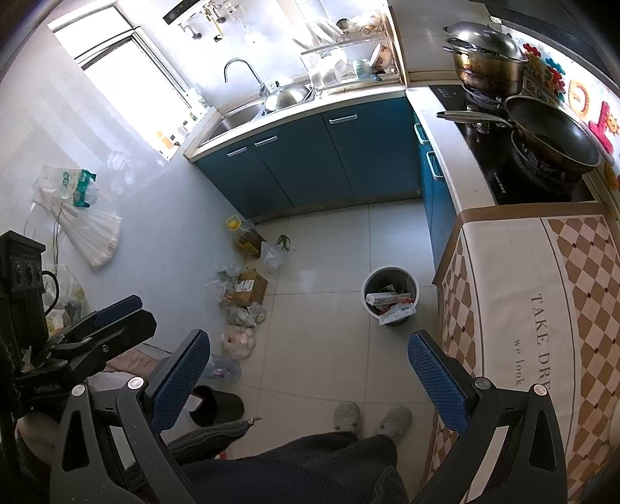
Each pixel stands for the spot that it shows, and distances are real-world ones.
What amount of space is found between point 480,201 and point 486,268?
0.17 metres

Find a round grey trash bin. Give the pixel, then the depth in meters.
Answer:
(368, 285), 1.009 meters

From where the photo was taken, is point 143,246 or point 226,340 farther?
point 226,340

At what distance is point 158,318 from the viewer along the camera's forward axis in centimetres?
96.0

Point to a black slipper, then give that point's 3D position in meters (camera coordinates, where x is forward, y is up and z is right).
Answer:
(217, 406), at (0.965, -0.712, -0.453)

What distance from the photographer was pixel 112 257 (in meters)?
0.77

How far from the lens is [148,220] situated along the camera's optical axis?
3.138 ft

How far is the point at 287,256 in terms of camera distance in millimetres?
1549

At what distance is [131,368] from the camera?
0.73m

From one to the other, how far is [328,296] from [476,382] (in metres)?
1.25

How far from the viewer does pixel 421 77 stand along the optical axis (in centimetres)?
71.3

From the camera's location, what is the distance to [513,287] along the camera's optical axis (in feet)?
1.07

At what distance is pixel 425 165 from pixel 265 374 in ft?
4.33

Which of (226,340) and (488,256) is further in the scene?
(226,340)

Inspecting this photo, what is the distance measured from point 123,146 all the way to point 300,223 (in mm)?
1218

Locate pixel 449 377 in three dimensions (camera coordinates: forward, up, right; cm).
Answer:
(7.6, -4.6, 5.6)

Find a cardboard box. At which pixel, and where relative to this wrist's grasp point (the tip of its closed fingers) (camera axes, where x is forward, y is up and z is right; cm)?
(250,289), offset (123.5, -12.3, -34.7)

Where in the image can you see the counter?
[543,310]

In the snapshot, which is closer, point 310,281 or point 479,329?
point 479,329

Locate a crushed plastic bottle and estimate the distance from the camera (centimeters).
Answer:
[224, 368], 121.5 centimeters

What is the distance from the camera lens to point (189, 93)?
3.888 feet

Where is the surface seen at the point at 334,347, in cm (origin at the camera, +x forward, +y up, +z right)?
(115.6, -42.9, 12.6)
